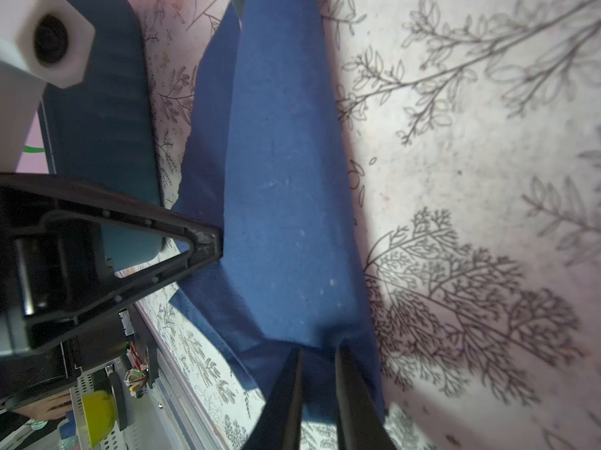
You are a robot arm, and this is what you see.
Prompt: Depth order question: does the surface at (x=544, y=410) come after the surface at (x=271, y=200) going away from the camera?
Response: No

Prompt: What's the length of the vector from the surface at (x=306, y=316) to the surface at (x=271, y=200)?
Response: Approximately 4.6 cm

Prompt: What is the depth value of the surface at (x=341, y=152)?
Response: Approximately 8.5 cm

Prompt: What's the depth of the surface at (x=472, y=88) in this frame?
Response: Approximately 5.9 cm

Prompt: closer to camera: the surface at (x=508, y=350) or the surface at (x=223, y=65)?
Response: The surface at (x=508, y=350)

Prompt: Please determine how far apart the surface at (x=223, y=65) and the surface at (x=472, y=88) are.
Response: Approximately 11.2 cm

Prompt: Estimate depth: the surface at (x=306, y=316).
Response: Approximately 10.2 cm

